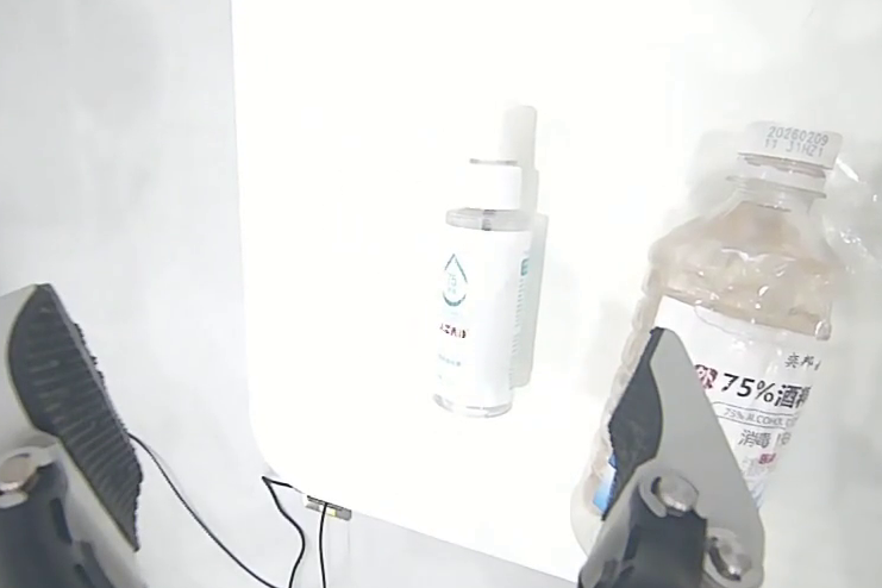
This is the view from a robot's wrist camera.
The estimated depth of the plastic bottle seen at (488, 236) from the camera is 246 mm.
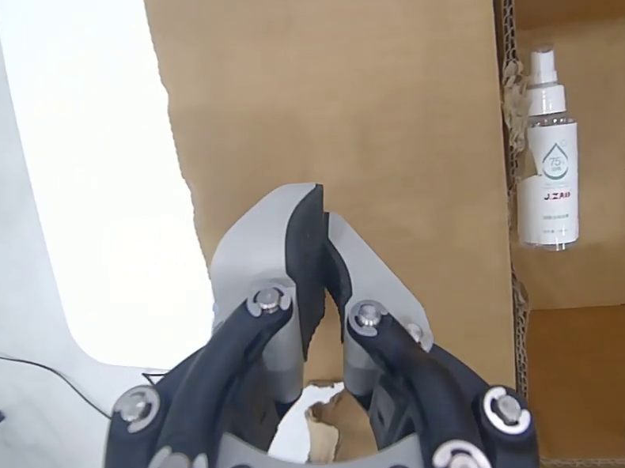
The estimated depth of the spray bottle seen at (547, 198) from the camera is 256 mm.
